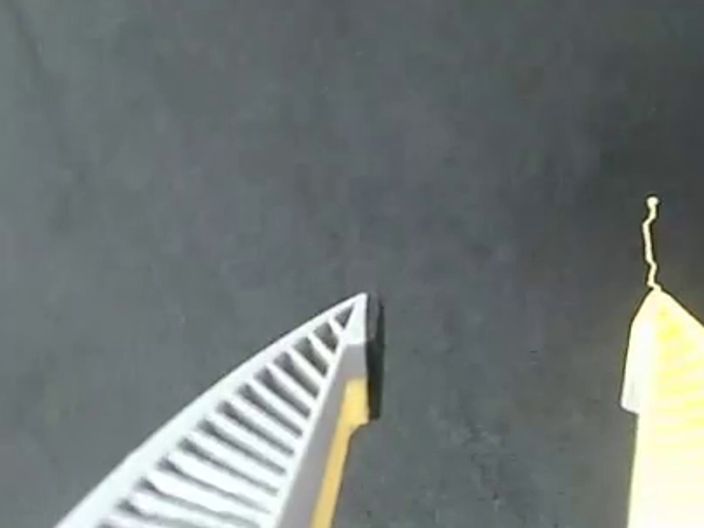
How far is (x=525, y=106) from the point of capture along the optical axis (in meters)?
0.20

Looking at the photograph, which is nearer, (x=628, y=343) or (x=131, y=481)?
(x=131, y=481)

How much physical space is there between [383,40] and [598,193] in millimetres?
74

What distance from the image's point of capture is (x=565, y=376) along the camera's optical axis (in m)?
0.18

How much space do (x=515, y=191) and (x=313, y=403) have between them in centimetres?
10.7

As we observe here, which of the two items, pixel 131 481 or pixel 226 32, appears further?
pixel 226 32

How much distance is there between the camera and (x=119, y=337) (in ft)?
0.78

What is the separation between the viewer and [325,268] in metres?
0.21

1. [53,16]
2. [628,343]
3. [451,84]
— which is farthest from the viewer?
[53,16]

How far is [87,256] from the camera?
24.6 cm

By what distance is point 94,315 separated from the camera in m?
0.24

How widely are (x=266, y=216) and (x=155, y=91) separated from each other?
0.189 feet

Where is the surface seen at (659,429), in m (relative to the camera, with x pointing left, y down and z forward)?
(-0.037, 0.020, 0.095)

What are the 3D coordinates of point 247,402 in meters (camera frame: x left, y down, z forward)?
(0.013, 0.018, 0.105)

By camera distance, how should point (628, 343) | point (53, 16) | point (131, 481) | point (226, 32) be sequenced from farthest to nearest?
point (53, 16) > point (226, 32) > point (628, 343) > point (131, 481)

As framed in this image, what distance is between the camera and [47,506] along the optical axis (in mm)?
239

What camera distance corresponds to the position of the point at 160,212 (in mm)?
237

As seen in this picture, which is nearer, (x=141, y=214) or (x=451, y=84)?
(x=451, y=84)

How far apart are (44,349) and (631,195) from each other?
17.5 cm

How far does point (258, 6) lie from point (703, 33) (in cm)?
12.6

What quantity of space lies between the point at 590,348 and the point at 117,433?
0.13m

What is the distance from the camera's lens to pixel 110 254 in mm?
242

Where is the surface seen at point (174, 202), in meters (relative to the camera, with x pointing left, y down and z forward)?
(0.052, -0.018, 0.235)
